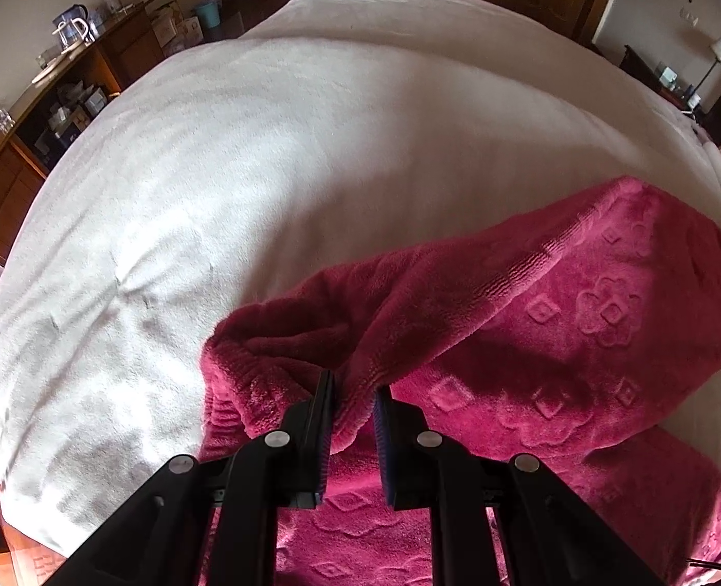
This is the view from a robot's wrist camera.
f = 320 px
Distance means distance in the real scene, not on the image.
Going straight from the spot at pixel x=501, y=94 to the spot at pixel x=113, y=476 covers 59.1 centimetres.
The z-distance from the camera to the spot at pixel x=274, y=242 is 25.6 centimetres.
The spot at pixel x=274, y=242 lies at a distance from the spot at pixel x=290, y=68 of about 22.7 centimetres.
